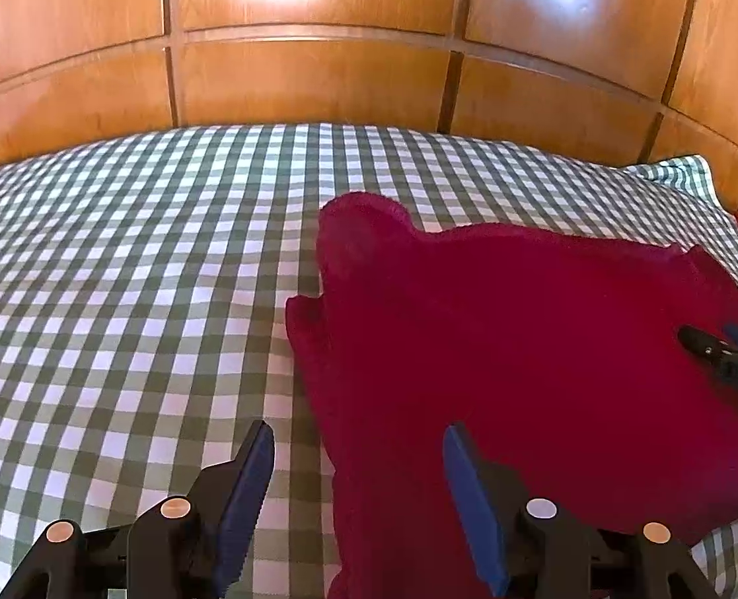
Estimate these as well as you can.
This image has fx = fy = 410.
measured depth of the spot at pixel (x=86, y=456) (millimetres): 164
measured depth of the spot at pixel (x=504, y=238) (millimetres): 295
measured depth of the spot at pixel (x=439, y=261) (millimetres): 270
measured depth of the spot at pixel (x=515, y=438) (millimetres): 188
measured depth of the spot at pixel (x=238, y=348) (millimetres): 230
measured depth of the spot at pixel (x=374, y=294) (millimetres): 244
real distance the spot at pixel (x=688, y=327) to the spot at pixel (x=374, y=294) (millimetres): 250
